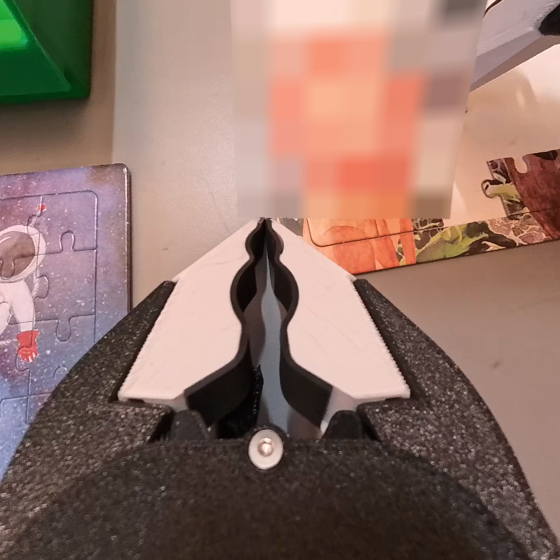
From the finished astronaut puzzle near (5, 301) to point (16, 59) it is 0.104 meters.
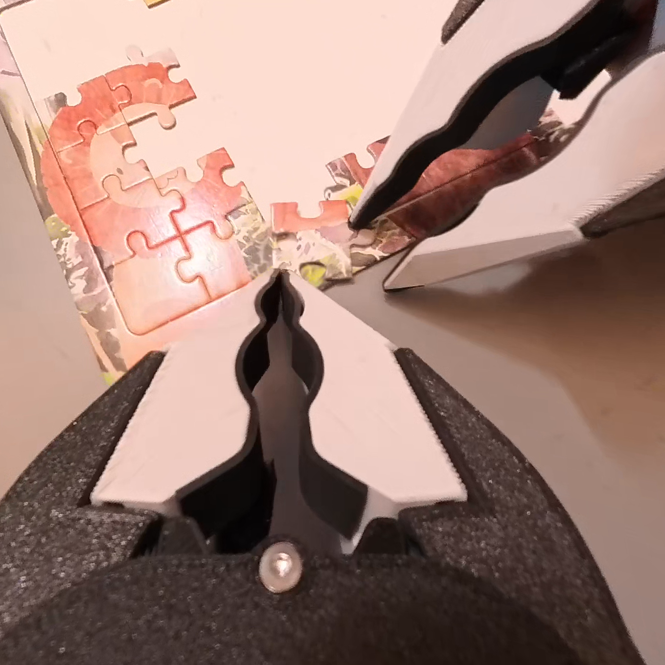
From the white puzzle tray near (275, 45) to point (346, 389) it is 0.179 meters.
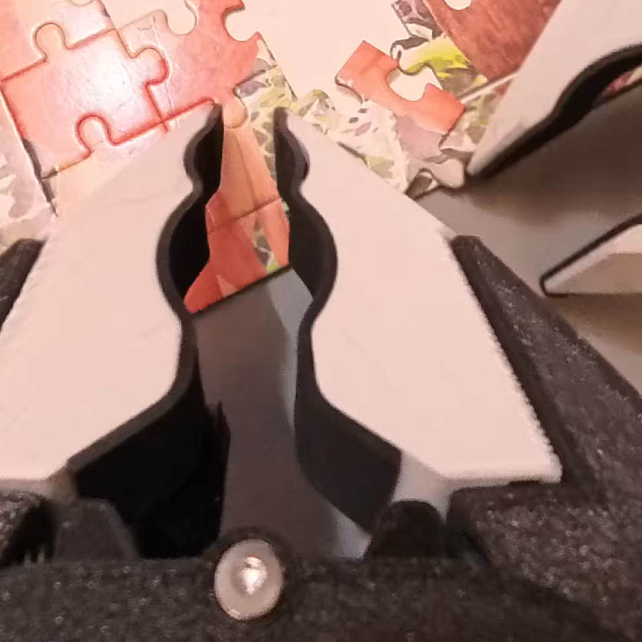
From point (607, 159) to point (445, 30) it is 0.052 meters.
